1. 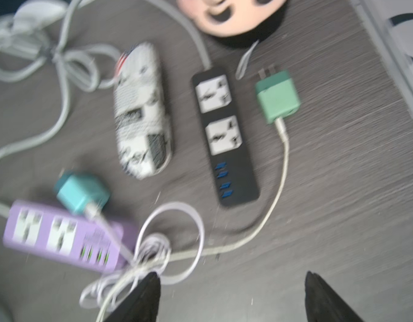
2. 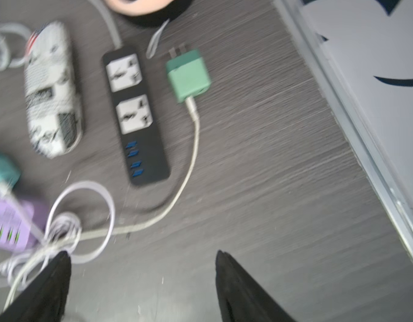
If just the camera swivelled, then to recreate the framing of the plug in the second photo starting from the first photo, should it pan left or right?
right
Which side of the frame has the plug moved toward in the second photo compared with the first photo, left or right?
left
